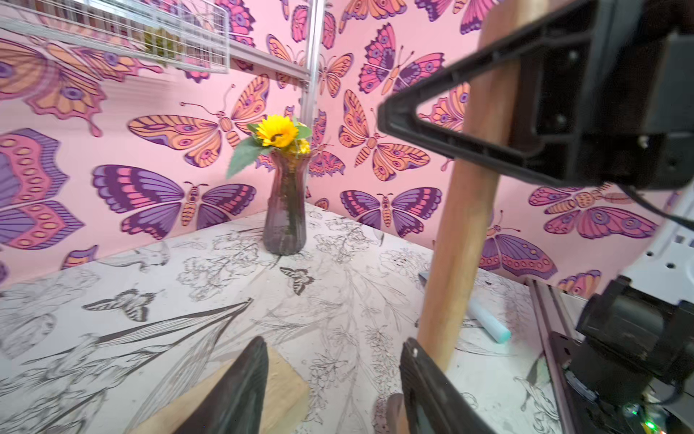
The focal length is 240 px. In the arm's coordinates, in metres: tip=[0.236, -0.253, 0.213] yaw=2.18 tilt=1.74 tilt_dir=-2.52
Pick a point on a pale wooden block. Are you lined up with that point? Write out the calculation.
Pale wooden block: pixel (285, 404)
Spot straight below the gripper: below the picture
Gap right in the picture ≈ -0.029 m
Gap up in the picture ≈ 0.097 m
Picture right, in the arm's axes = (cos(yaw), sin(yaw)) = (cos(2.18), sin(2.18)) = (-0.572, 0.820)
Picture up, in the arm's axes = (-sin(yaw), cos(yaw)) = (-0.820, -0.572)
Move = gap right × picture right + gap up × picture up = -0.029 × (-0.572, 0.820) + 0.097 × (-0.820, -0.572) = (-0.063, -0.079) m
New position = tip + move = (0.236, -0.253) + (-0.063, -0.079) = (0.173, -0.332) m
Distance to move = √((-0.063)² + (-0.079)²) = 0.101 m
Lined up (within 0.02 m)? 0.101 ≥ 0.02, so no
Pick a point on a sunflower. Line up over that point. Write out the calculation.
Sunflower: pixel (278, 131)
Spot straight below the gripper: below the picture
Gap right in the picture ≈ -0.111 m
Gap up in the picture ≈ 0.390 m
Picture right, in the arm's axes = (cos(yaw), sin(yaw)) = (cos(2.18), sin(2.18)) = (-0.572, 0.820)
Picture up, in the arm's axes = (-sin(yaw), cos(yaw)) = (-0.820, -0.572)
Move = gap right × picture right + gap up × picture up = -0.111 × (-0.572, 0.820) + 0.390 × (-0.820, -0.572) = (-0.256, -0.314) m
New position = tip + move = (0.236, -0.253) + (-0.256, -0.314) = (-0.020, -0.567) m
Distance to move = √((-0.256)² + (-0.314)²) = 0.405 m
Lined up before the move (within 0.02 m)? 0.405 ≥ 0.02, so no
